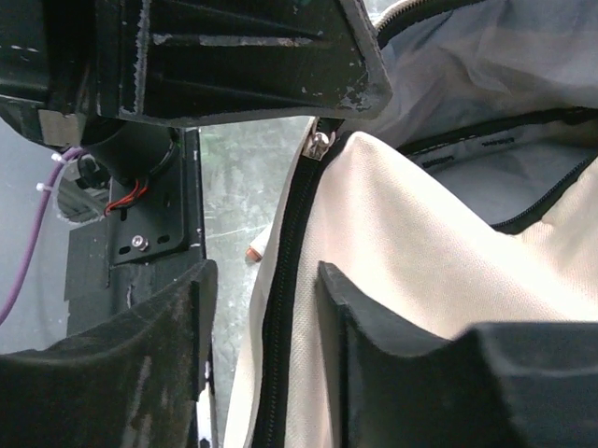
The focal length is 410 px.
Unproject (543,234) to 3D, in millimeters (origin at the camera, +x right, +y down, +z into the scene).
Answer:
(133, 6, 226)

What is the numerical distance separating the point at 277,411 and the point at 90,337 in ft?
0.284

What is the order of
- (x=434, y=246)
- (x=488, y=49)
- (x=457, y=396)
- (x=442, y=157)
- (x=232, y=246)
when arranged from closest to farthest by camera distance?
(x=457, y=396)
(x=434, y=246)
(x=488, y=49)
(x=442, y=157)
(x=232, y=246)

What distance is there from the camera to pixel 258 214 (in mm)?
309

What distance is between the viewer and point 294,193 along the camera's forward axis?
0.160 meters

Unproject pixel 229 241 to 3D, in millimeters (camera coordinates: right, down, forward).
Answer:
(-53, 13, 305)

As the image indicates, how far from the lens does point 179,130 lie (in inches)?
13.84

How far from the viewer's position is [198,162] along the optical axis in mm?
343

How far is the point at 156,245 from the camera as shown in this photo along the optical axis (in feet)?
1.020

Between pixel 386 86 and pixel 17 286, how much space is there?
1.140ft

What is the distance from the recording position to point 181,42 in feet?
0.303

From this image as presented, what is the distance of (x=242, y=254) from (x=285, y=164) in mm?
79

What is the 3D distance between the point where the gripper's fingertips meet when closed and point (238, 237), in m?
0.160

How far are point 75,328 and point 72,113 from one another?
0.279m

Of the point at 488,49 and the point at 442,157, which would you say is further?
the point at 442,157

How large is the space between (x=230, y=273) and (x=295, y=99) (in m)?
0.194

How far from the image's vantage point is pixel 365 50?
0.113 m

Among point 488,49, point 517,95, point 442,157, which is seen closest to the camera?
point 488,49

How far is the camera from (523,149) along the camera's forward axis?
0.839ft

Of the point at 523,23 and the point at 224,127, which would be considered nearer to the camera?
the point at 523,23

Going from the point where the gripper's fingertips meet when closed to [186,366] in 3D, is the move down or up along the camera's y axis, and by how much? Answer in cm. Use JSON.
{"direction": "down", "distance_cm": 2.0}

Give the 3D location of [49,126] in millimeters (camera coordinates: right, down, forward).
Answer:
(-50, -20, 78)

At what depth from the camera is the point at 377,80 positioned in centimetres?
12.4

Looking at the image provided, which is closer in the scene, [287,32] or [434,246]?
[287,32]

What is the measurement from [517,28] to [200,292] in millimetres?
183

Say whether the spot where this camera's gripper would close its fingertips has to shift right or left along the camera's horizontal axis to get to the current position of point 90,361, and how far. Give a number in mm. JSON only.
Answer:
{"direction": "left", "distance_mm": 18}

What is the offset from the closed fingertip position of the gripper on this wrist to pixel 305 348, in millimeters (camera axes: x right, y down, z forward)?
(14, 28, 1)
